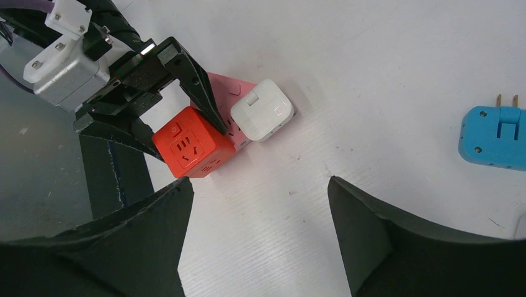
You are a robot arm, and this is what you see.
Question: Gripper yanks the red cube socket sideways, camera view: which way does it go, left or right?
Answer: right

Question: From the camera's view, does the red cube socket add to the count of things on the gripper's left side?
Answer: yes

